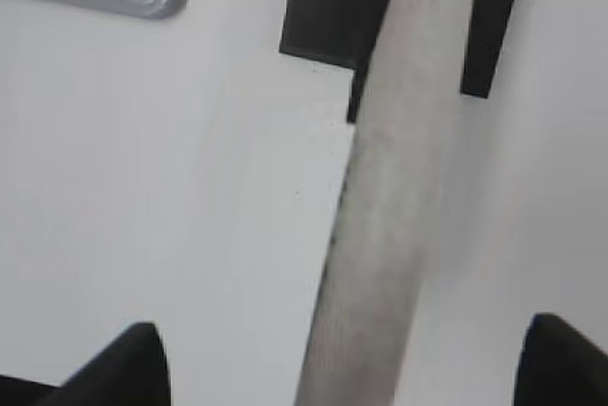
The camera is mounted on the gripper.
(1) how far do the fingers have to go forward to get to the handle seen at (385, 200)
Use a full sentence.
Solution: Projected onto the approach axis, the distance from the fingertips to the handle seen at (385, 200) comes to 1.7 centimetres.
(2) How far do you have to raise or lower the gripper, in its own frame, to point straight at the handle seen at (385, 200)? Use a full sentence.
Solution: The up/down move of the end effector in its own frame that lines it up with the handle seen at (385, 200) is 2.6 centimetres up.
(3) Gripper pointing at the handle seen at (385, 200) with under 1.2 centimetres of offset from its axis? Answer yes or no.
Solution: no
